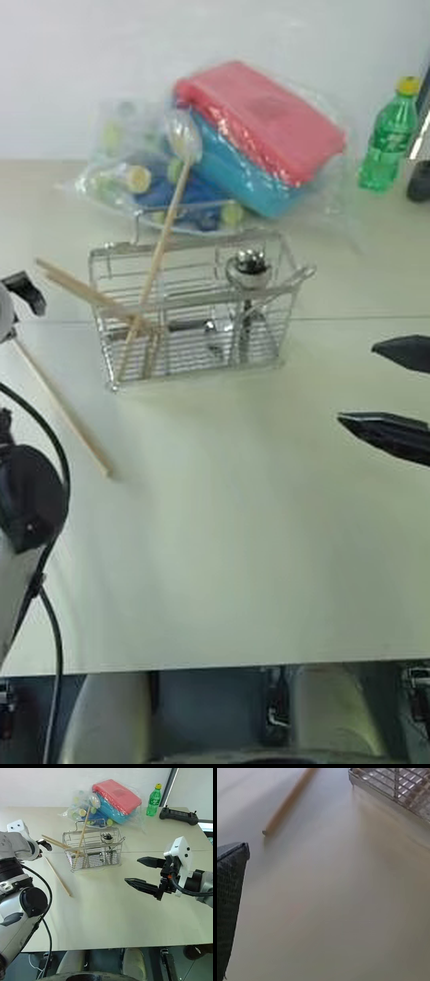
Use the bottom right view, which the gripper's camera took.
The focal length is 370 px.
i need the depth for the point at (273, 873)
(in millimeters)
325 mm
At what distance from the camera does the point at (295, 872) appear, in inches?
12.7 in
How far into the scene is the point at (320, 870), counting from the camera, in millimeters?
320 mm
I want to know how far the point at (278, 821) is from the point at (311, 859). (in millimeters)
63 mm
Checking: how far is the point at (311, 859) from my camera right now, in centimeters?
32.8 cm
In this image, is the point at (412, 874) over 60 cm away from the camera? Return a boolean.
false
